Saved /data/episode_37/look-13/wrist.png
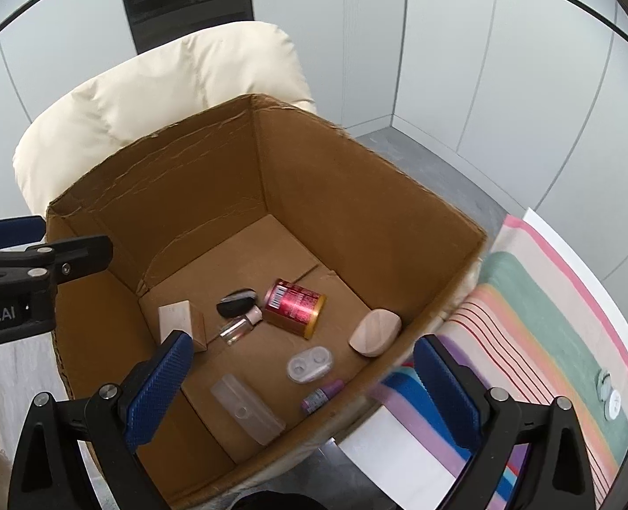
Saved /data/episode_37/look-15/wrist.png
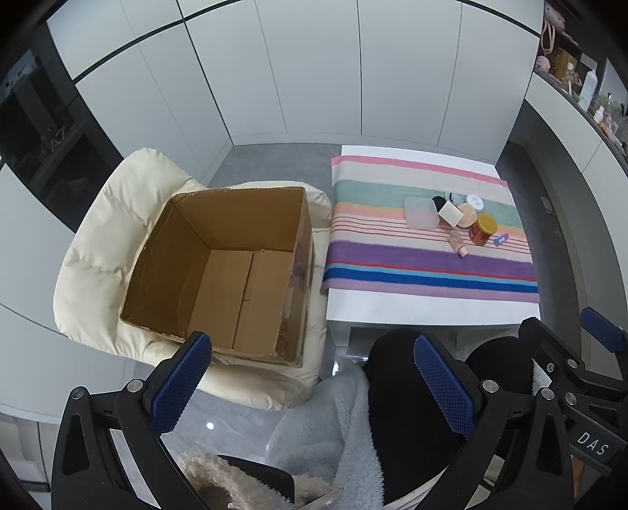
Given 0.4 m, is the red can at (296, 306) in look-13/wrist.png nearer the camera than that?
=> Yes.
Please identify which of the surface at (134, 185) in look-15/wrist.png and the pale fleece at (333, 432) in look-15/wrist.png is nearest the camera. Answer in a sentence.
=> Between the surface at (134, 185) in look-15/wrist.png and the pale fleece at (333, 432) in look-15/wrist.png, the one closer to the camera is the pale fleece at (333, 432) in look-15/wrist.png.
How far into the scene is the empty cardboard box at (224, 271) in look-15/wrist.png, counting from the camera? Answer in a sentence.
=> From where the picture was taken, the empty cardboard box at (224, 271) in look-15/wrist.png is about 0.582 m away.
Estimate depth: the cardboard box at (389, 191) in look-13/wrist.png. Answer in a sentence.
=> The camera sees the cardboard box at (389, 191) in look-13/wrist.png at a depth of 0.216 m.
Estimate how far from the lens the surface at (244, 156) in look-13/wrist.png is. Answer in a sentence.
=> The photo places the surface at (244, 156) in look-13/wrist.png at a depth of 0.341 m.
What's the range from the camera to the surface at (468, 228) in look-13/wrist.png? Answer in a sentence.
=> The depth of the surface at (468, 228) in look-13/wrist.png is 0.168 m.
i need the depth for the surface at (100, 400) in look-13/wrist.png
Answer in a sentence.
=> The surface at (100, 400) in look-13/wrist.png sits 0.054 m from the camera.
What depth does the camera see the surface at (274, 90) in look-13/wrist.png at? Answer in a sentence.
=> The surface at (274, 90) in look-13/wrist.png sits 0.377 m from the camera.
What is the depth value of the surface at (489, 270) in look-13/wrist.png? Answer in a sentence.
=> The depth of the surface at (489, 270) in look-13/wrist.png is 0.351 m.
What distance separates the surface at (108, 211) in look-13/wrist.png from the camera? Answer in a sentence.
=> From where the picture was taken, the surface at (108, 211) in look-13/wrist.png is about 0.248 m away.
